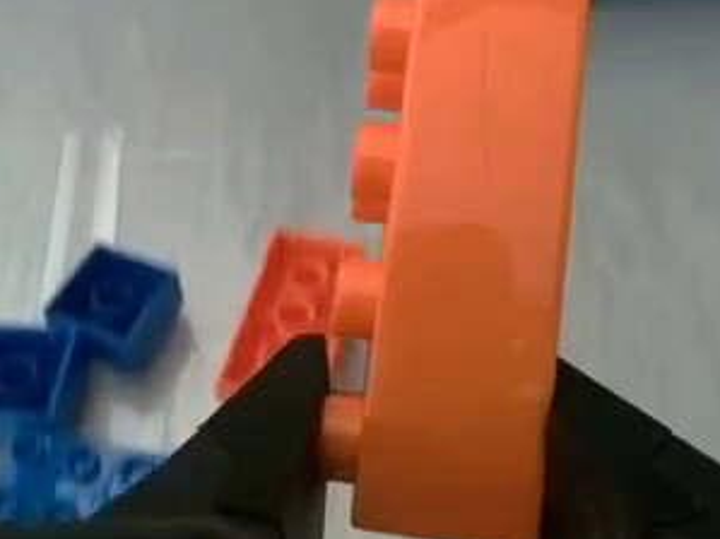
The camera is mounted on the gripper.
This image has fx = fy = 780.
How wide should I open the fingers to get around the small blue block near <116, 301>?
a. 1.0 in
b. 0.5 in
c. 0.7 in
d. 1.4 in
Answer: d
